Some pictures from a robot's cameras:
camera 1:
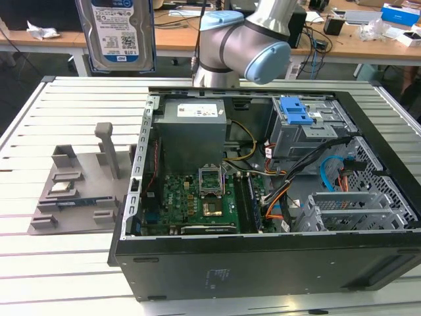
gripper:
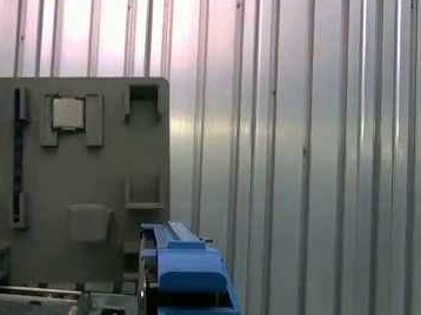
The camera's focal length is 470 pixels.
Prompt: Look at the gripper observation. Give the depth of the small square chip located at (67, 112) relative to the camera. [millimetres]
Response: 476

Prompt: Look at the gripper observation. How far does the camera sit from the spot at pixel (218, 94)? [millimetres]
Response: 524

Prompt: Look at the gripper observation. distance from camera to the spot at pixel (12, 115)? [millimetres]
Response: 464

